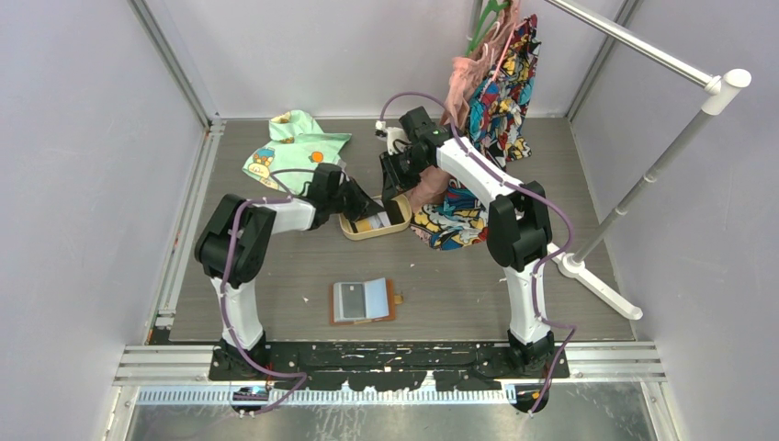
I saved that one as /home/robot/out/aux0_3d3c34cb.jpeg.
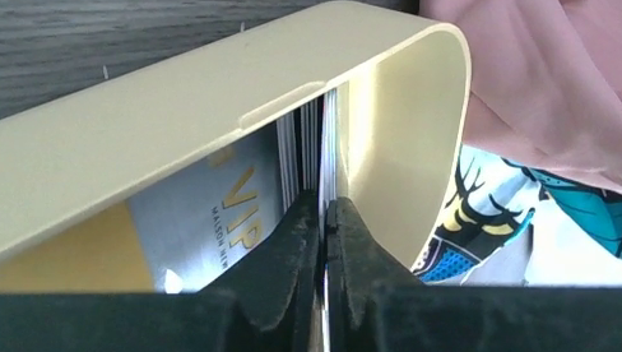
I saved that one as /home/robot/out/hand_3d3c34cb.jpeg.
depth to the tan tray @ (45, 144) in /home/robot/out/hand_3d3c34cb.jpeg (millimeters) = 95
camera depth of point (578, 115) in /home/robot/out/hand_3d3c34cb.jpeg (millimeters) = 160
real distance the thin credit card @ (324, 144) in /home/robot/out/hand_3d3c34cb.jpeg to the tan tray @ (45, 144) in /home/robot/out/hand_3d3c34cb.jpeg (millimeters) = 69
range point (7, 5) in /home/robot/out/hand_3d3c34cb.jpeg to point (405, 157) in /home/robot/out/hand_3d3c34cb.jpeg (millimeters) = 146
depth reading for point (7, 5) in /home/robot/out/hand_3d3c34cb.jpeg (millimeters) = 103
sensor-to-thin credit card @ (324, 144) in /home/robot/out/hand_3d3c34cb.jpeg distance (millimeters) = 143
